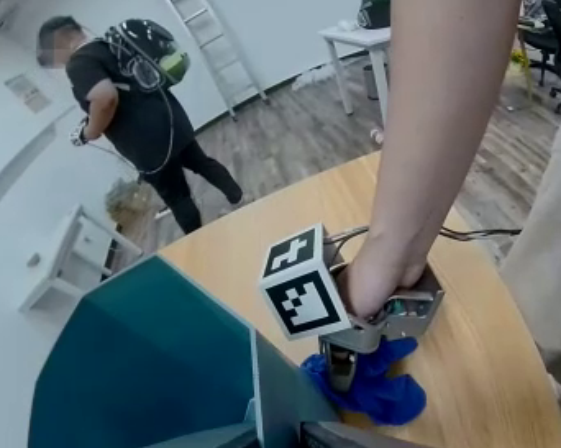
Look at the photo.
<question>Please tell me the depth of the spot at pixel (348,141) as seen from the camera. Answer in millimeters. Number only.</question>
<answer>2134</answer>
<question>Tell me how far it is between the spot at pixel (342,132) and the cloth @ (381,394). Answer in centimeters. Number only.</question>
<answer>234.3</answer>
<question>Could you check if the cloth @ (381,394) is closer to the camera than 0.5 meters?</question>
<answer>Yep.</answer>
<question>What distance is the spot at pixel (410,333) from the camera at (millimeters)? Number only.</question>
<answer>204</answer>
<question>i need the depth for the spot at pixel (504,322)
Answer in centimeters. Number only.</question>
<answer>27.0</answer>
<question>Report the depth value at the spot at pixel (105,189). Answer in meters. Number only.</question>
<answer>2.982</answer>
